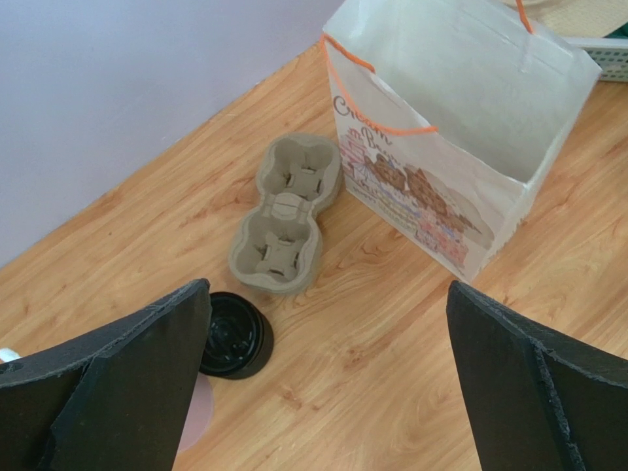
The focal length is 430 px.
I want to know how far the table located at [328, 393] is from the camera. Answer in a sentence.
The table located at [328, 393] appears at a camera distance of 50.3 cm.
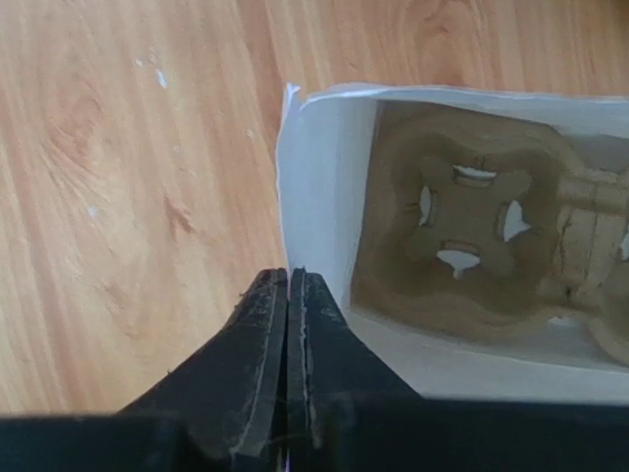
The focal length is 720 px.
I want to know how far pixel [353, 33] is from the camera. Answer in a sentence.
Pixel [353, 33] appears at a camera distance of 37.2 cm.
